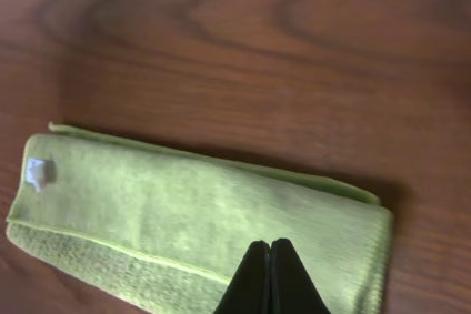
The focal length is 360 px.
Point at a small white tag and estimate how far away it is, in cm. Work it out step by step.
Location: (36, 172)
Opposite edges: (36, 159), (36, 191)
Size in the image = 191 - 159 = 32 px
Real size ≈ 2.8 cm
Distance from the camera = focal length · real size / size in the image = 360 · 2.8 / 32 = 31.5 cm
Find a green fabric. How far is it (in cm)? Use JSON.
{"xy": [149, 214], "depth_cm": 26.7}
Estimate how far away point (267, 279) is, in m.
0.072
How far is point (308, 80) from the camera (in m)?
0.238
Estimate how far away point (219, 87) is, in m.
0.266
